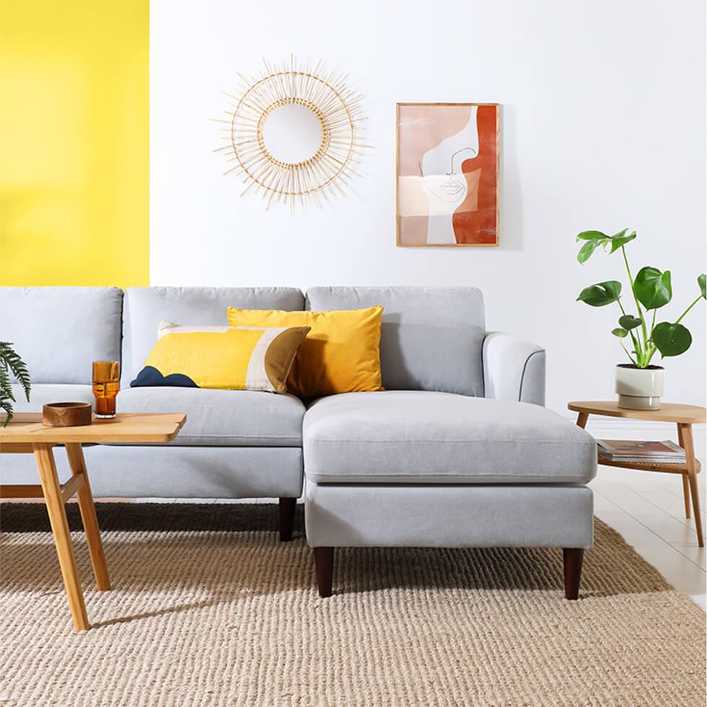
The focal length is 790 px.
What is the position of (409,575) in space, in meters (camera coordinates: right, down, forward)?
(0.15, 0.60, 2.14)

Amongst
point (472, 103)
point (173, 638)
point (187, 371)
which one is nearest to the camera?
point (173, 638)

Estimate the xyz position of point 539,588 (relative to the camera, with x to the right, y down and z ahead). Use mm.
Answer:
(482, 610, 2051)

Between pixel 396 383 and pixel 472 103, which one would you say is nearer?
pixel 396 383

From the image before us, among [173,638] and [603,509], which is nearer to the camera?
[173,638]

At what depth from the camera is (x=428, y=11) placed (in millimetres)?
3984

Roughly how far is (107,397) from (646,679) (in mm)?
1322

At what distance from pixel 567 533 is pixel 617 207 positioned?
2564mm

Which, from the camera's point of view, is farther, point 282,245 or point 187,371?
point 282,245

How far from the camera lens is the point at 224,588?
2.02 metres

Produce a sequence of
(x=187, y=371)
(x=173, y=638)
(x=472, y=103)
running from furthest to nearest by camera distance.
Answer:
(x=472, y=103) > (x=187, y=371) > (x=173, y=638)

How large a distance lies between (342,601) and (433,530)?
0.93ft

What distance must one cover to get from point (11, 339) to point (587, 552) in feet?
7.10

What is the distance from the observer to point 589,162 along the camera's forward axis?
4.03 m

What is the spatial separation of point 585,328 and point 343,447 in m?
2.48

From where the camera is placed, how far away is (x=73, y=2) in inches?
173

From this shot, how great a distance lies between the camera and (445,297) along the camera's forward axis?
3.03 meters

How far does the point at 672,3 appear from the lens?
4.02m

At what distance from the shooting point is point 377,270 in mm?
4035

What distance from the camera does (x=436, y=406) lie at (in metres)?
2.19

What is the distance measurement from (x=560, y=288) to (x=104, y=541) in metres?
2.63

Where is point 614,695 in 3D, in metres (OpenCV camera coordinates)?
(0.49, 0.65, 1.49)

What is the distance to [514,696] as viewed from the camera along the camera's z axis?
148 cm
